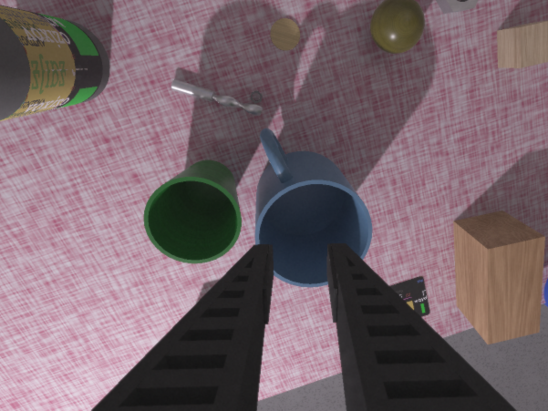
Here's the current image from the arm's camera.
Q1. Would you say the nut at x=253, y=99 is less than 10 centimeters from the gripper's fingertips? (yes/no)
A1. no

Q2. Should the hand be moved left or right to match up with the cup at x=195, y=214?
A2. left

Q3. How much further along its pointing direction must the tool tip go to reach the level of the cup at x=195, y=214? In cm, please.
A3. 20.9 centimeters

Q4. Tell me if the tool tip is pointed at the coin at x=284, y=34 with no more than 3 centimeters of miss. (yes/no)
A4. no

